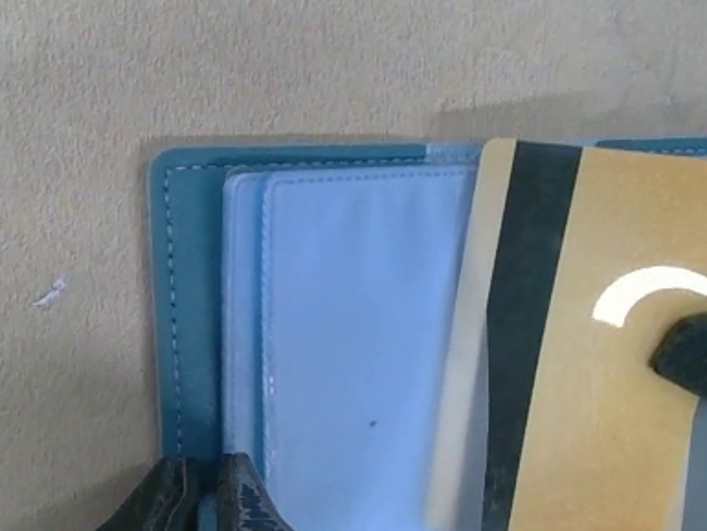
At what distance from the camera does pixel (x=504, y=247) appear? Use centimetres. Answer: The camera is 16.6 cm from pixel (x=504, y=247).
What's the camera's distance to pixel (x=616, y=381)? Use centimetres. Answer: The depth is 17.4 cm.
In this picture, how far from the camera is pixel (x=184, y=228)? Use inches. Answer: 5.6 in, roughly.
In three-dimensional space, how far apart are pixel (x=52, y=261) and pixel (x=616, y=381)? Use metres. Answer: Somewhere around 0.118 m.
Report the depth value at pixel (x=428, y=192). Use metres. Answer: That's 0.161 m.
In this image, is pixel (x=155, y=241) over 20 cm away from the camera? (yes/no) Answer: no
